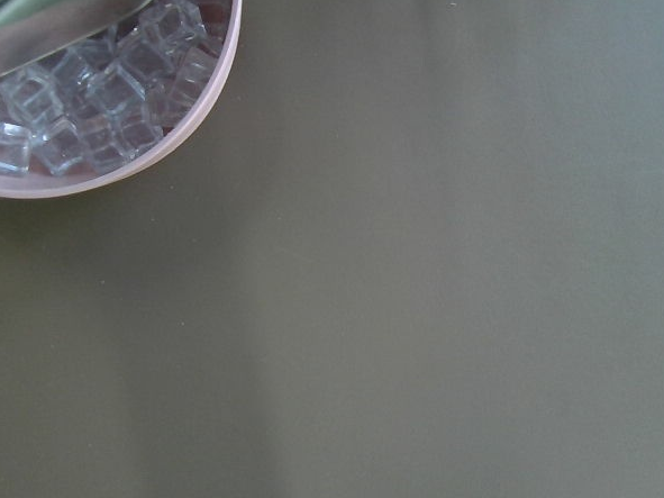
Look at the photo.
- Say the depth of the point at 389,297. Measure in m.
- 0.342m
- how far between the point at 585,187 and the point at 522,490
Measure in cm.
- 20.7cm
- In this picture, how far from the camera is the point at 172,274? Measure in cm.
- 34.2cm
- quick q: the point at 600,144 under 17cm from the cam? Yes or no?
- no
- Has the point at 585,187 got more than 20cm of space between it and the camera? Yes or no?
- yes
